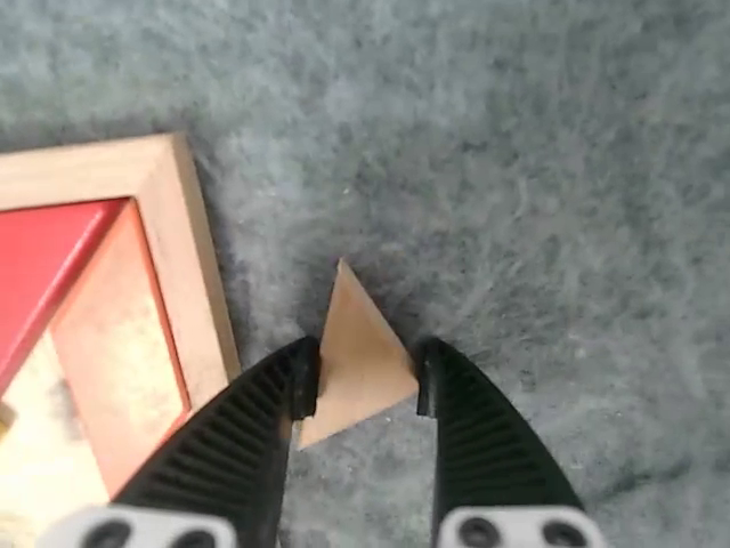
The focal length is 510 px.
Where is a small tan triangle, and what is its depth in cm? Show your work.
Position in the image: (366, 377)
Edge pixels: (321, 354), (413, 375)
Apparent size = sqrt((413 - 321)**2 + (375 - 354)**2) = 94 px
Real size ~ 2.1 cm
Distance from the camera = focal length * real size / apparent size = 510 * 2.1 / 94 = 11.4 cm
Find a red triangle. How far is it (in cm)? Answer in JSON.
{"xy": [47, 242], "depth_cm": 10.3}
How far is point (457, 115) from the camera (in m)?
0.104
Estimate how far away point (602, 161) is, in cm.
10.6
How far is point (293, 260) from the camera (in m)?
0.115
